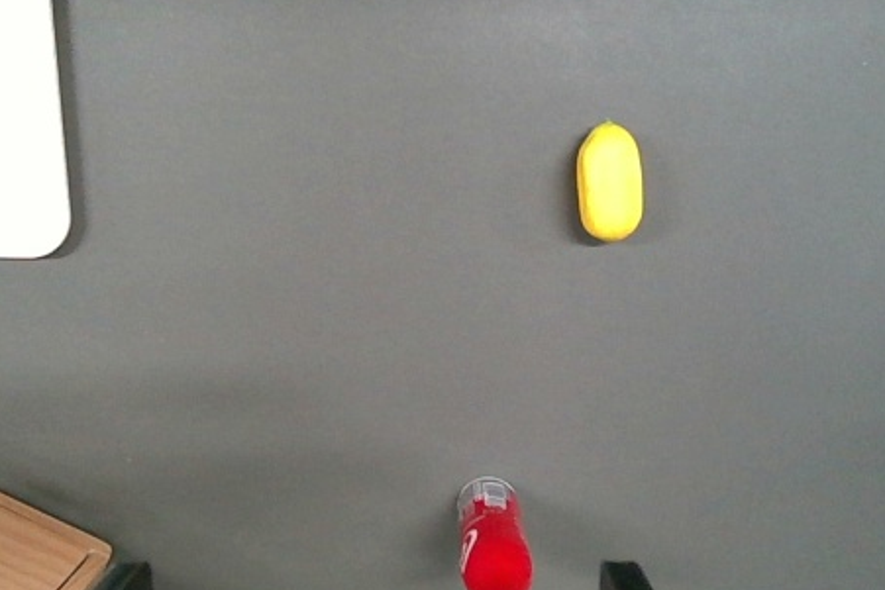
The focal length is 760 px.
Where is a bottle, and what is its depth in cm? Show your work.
Pixel: (497, 559)
Edge pixels: (460, 568), (530, 566)
Apparent size = sqrt((530 - 460)^2 + (568 - 566)^2) = 70 px
True size ≈ 5.0 cm
Distance from the camera = focal length * true size / apparent size = 760 * 5.0 / 70 = 54.3 cm
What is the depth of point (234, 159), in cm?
58.9
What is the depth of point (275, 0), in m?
0.563
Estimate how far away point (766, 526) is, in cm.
65.9
